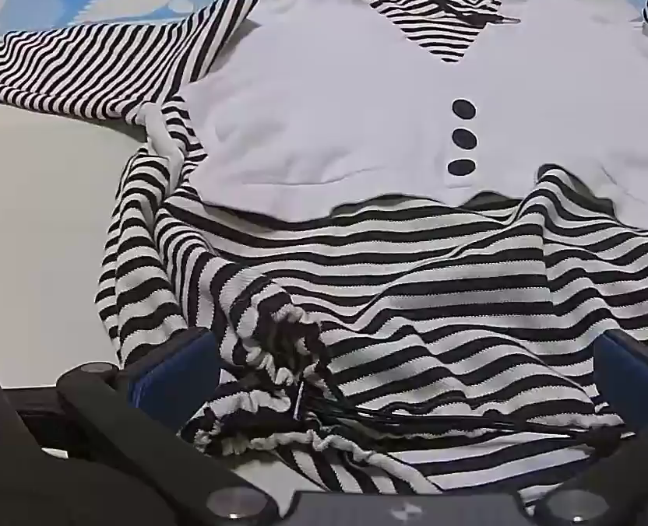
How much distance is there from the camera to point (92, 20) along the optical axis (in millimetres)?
629

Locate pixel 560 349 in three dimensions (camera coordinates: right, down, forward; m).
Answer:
(0.117, 0.046, 0.273)

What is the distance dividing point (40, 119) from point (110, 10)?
0.814 feet

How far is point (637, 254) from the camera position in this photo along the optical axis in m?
0.30

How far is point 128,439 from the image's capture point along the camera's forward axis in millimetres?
79

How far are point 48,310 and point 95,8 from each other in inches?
19.47

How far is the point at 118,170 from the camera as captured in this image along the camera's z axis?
41.7 cm

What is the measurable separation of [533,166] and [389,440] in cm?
21.0

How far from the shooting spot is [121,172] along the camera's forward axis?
1.347 ft

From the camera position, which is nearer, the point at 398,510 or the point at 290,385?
the point at 398,510

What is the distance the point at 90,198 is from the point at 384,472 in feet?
0.92

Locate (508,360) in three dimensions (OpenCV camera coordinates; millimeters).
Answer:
(88, 49, 270)

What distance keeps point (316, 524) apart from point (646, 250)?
0.31 meters

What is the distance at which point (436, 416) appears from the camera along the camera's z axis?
0.26 metres

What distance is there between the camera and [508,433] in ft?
0.83

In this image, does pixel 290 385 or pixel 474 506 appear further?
pixel 290 385

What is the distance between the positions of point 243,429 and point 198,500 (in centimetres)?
20.4

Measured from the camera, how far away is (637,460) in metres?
0.07

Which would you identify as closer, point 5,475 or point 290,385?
point 5,475

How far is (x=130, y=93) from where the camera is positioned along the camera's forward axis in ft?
1.55

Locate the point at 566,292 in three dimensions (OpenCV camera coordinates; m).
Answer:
(0.129, 0.018, 0.292)
